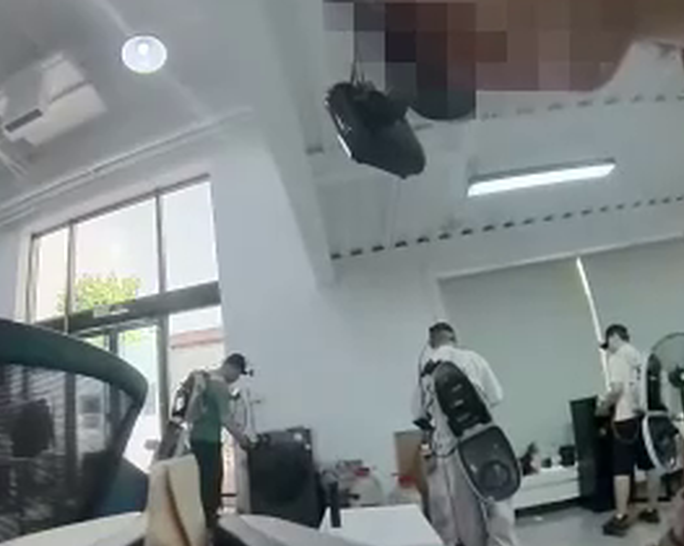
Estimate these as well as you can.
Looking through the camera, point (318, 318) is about 4.32 m away.
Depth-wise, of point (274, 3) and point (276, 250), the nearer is point (274, 3).
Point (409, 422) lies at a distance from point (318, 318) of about 1.42 m.
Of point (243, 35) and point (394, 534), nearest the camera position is point (394, 534).
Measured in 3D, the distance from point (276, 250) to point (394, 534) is 3.67 m.
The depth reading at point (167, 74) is 4.52 m.
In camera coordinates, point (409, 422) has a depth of 3.96 m.
